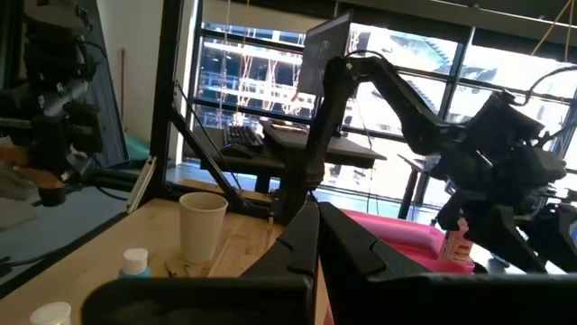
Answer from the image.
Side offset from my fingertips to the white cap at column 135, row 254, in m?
0.200 meters to the left
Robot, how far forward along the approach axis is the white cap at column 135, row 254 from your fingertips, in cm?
approx. 19.1 centimeters
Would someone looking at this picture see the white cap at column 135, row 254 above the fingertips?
no
